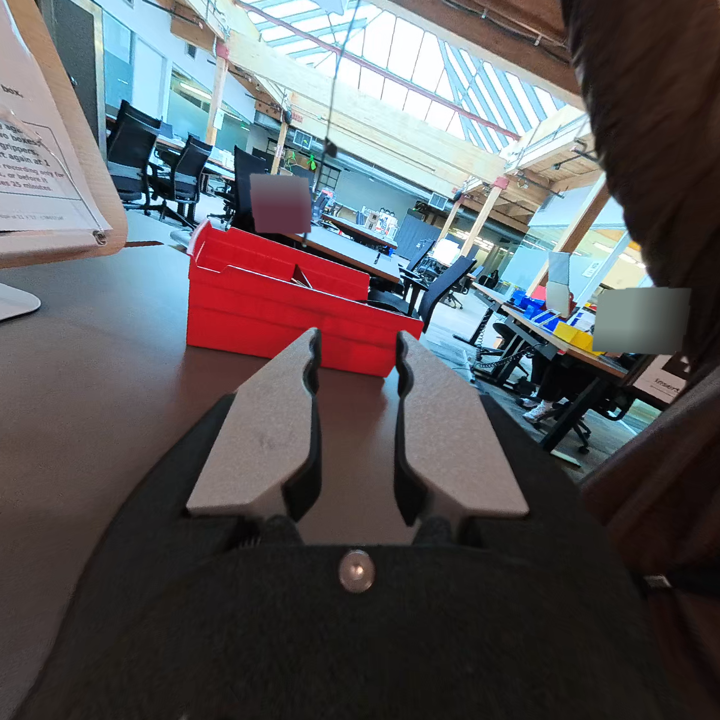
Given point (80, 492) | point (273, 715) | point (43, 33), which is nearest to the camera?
point (273, 715)

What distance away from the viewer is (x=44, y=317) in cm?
28.3

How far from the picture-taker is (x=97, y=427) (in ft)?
0.687

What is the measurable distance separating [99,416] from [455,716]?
10.56 inches

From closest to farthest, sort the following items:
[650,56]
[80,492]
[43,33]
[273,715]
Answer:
[273,715] → [80,492] → [650,56] → [43,33]

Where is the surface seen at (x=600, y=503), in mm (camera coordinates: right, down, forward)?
(260, 155, 327)

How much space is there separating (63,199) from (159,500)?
0.320m

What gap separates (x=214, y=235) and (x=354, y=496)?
41.3cm

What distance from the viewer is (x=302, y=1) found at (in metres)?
4.996

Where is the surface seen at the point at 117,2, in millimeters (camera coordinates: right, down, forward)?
(-3868, -5708, 4827)

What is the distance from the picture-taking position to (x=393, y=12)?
3244mm

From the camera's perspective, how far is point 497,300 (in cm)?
306.0

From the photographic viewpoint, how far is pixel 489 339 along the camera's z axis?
187.09 inches

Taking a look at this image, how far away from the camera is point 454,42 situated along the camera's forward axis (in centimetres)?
332.2

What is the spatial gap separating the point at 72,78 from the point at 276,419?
3.179ft

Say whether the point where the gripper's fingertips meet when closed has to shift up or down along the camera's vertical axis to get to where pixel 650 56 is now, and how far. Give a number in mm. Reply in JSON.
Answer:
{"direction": "up", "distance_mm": 210}

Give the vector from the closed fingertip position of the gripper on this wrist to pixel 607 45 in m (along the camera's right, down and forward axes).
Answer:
(0.199, -0.238, 0.090)

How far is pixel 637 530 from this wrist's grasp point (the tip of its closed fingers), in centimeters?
35.0

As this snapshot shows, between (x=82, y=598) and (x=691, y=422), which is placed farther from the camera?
(x=691, y=422)

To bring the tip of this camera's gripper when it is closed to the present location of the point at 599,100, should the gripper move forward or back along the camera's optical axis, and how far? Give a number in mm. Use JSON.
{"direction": "forward", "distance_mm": 109}

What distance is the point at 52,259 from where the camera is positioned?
240mm

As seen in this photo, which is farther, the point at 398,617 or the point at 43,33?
the point at 43,33

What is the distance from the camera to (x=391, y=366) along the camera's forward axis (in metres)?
0.433

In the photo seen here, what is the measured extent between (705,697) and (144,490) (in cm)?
40.2

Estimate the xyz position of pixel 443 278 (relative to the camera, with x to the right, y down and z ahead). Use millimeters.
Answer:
(665, -653, 2417)

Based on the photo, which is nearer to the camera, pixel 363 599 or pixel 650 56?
pixel 363 599

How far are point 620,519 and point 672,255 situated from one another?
25.2 cm
